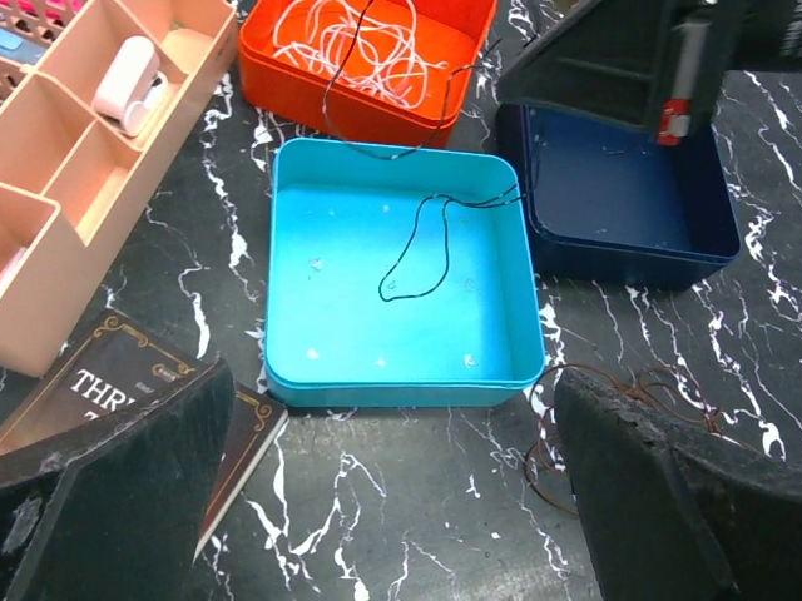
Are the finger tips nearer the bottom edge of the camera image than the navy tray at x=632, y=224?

yes

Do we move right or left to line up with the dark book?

left

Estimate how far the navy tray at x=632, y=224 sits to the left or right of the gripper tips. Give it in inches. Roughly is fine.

8in to the right

